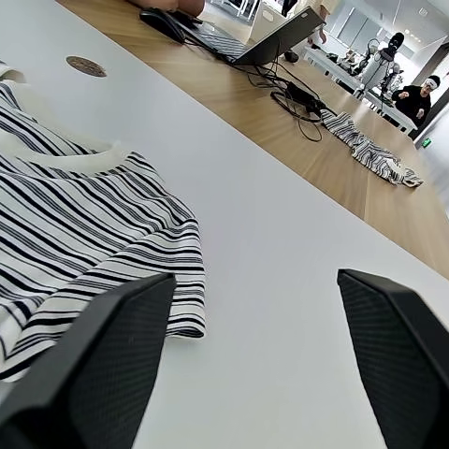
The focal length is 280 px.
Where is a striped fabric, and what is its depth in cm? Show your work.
Location: (373, 156)
Edge pixels: (321, 111), (409, 186)
Size in the image = √((409 − 321)² + (186 − 111)²) = 116 px
Real size ≈ 33.4 cm
Depth = focal length × real size ÷ size in the image = 280 × 33.4 ÷ 116 = 80.6 cm
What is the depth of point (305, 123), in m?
0.714
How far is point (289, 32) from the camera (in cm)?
71.3
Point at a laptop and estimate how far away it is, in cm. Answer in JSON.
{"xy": [217, 41], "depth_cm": 75.7}
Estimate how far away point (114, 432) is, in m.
0.065
